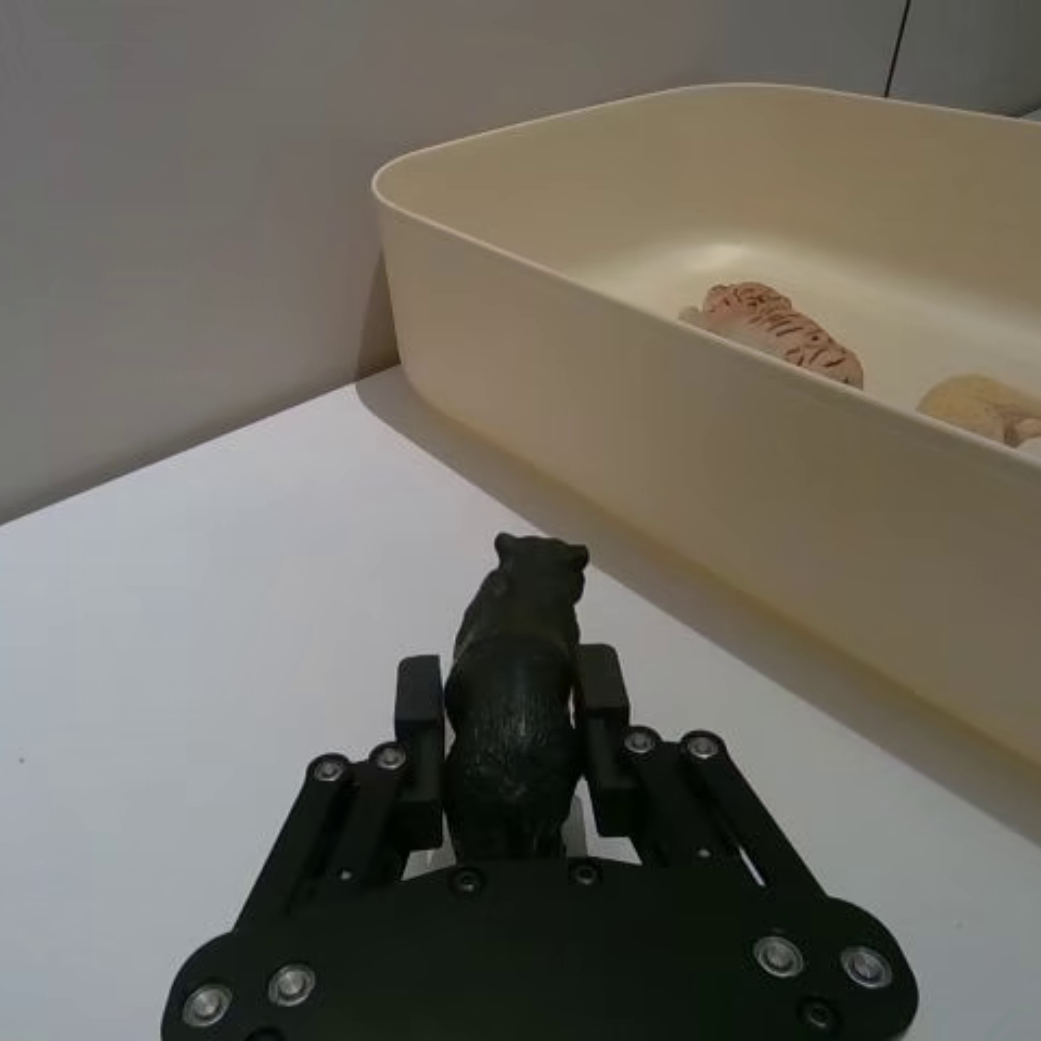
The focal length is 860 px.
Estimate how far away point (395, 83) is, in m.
0.297
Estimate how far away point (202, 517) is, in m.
0.270
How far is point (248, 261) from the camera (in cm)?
28.4
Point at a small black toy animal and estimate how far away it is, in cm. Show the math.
Position in the image: (512, 695)
Opposite edges: (445, 697), (573, 701)
Span in the image = √((573 - 445)² + (701 - 697)²) = 128 px
Actual span ≈ 2.4 cm
Depth = focal length · actual span / span in the image = 860 · 2.4 / 128 = 16.1 cm
